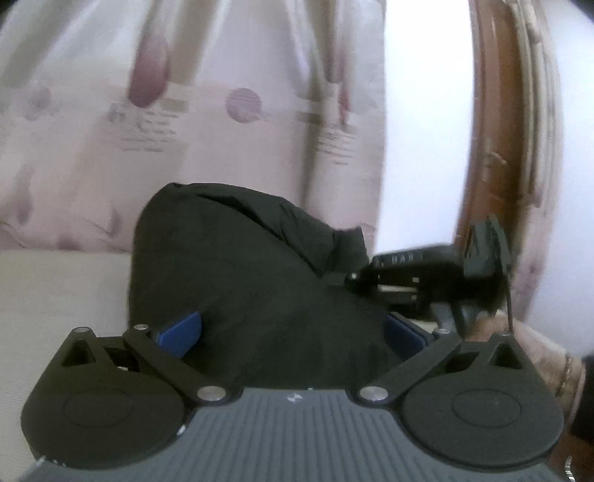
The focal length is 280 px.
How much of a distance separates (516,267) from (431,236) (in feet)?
2.392

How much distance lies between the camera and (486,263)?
0.707 feet

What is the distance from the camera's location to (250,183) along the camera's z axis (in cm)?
58.4

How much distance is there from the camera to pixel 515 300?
1159 mm

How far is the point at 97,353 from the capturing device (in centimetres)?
6.6

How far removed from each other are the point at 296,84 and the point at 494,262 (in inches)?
21.11

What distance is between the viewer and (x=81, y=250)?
0.466 m

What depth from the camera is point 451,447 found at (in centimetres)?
3.7

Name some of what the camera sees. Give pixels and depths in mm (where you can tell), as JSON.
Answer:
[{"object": "dark garment", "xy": [253, 282]}, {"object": "patterned curtain", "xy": [156, 122], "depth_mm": 415}]

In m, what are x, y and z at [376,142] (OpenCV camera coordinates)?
(0.213, -0.271, 0.657)

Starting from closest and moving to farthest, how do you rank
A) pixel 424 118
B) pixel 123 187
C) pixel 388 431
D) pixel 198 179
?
pixel 388 431 → pixel 123 187 → pixel 198 179 → pixel 424 118

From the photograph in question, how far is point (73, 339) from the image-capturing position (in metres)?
0.070

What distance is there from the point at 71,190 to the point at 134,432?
0.591 m

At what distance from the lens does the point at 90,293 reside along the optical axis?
0.340 m

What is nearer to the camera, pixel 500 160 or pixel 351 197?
pixel 351 197

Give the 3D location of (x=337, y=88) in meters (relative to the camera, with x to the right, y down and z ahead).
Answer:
(0.091, -0.337, 0.510)

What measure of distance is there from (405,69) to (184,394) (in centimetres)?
87.1

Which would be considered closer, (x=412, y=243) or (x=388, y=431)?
(x=388, y=431)
